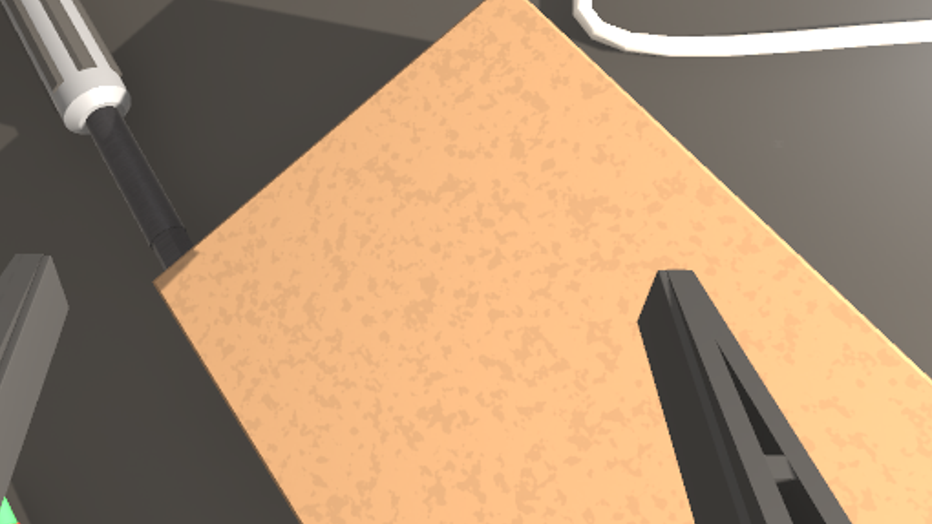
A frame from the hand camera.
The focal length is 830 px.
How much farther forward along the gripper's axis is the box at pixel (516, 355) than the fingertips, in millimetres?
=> Around 17 millimetres forward.
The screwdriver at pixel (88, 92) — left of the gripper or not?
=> yes
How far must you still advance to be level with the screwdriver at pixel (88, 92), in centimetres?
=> Approximately 10.4 centimetres.
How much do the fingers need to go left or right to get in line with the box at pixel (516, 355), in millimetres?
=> 28 millimetres right.
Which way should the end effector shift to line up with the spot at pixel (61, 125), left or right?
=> Left for the spot at pixel (61, 125).
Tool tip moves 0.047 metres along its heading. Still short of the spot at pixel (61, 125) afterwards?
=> yes
